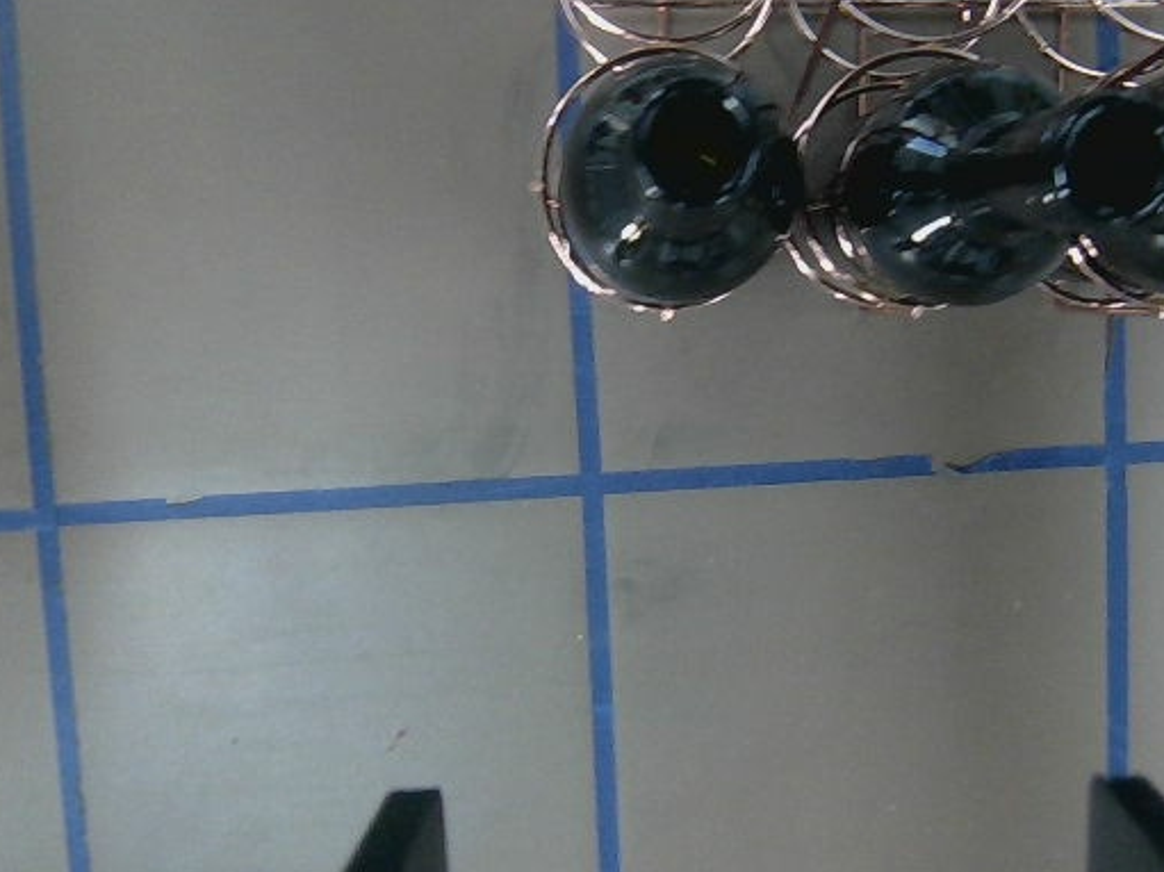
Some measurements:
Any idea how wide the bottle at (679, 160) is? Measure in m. 0.070 metres
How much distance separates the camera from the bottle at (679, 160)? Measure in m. 0.284 metres
